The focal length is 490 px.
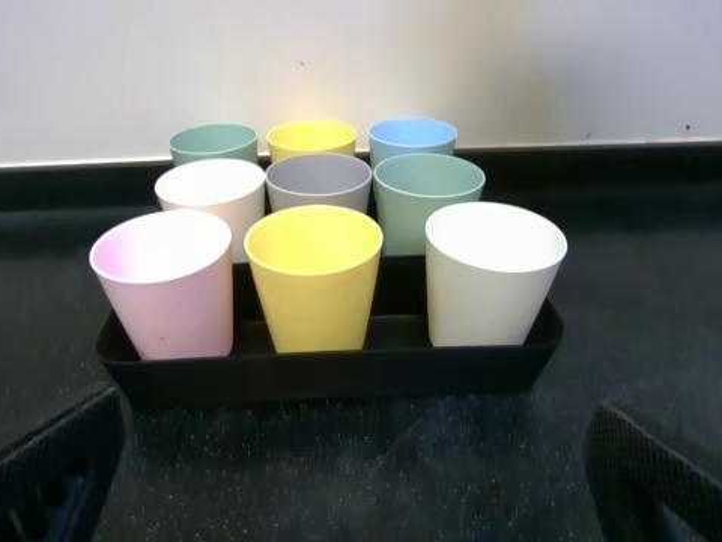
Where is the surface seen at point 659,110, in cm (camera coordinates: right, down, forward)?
(30.0, -16.2, 51.1)

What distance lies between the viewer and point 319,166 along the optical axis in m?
0.37

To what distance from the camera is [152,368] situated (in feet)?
0.84

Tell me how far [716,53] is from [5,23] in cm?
65.5

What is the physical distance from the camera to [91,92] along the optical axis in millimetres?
437

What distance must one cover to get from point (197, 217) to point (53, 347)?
5.94 inches

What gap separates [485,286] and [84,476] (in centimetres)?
21.0

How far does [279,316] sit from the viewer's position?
0.860ft

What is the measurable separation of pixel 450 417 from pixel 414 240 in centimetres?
12.3

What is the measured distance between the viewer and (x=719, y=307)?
37.7 cm

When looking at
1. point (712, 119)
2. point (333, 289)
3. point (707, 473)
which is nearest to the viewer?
point (707, 473)

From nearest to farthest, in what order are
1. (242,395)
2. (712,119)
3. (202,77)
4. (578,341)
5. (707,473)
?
(707,473)
(242,395)
(578,341)
(202,77)
(712,119)

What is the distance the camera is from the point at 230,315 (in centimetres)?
28.9

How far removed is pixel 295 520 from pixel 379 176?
232mm

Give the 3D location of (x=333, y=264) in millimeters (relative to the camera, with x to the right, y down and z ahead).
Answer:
(-18, -4, 304)

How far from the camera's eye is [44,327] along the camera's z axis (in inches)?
13.30

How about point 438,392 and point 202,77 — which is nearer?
point 438,392

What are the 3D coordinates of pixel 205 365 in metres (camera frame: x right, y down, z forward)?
(-0.084, 0.051, 0.258)

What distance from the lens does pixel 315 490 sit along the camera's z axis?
0.789 feet

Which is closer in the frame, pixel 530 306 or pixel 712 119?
pixel 530 306

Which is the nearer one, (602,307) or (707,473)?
(707,473)

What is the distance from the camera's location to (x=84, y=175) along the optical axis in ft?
1.53

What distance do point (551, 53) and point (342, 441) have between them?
40.7 cm
